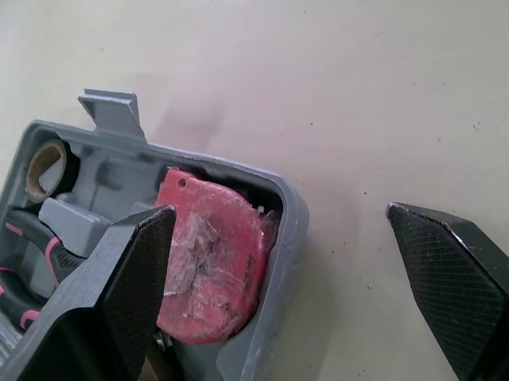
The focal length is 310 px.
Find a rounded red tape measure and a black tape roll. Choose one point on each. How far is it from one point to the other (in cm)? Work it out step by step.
Rounded red tape measure: at (211, 262), depth ≈ 10.2 cm
Black tape roll: at (45, 165), depth ≈ 19.6 cm
Offset in the image plane ≈ 12.5 cm
Depth offset = 19.6 - 10.2 = 9.4 cm
Straight-line distance = sqrt(offset in the image plane^2 + depth offset^2) = sqrt(12.5^2 + 9.4^2) = 15.6 cm
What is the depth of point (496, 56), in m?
0.09
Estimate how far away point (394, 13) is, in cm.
10.8
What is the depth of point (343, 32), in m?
0.12
